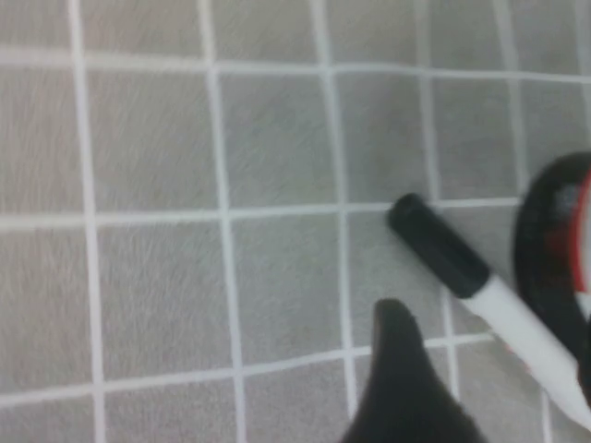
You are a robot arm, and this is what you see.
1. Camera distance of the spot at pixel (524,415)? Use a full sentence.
In this image, the depth of the spot at pixel (524,415) is roughly 8.0 inches.
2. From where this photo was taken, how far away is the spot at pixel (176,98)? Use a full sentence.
In this image, the depth of the spot at pixel (176,98) is roughly 6.7 inches.
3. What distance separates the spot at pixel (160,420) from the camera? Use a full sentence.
Looking through the camera, the spot at pixel (160,420) is about 6.3 inches away.
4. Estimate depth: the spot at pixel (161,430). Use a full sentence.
In this image, the depth of the spot at pixel (161,430) is roughly 6.3 inches.
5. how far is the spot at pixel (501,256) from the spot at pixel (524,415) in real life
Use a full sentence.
The distance of the spot at pixel (524,415) from the spot at pixel (501,256) is about 2.3 inches.
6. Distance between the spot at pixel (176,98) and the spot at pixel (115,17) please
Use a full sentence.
Measured in 3D, the distance from the spot at pixel (176,98) to the spot at pixel (115,17) is 1.1 inches.
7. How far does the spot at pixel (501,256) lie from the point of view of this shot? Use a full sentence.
The depth at the spot at pixel (501,256) is 8.0 inches.
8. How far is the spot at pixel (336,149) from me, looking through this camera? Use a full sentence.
Relative to the camera, the spot at pixel (336,149) sits at a depth of 7.3 inches.
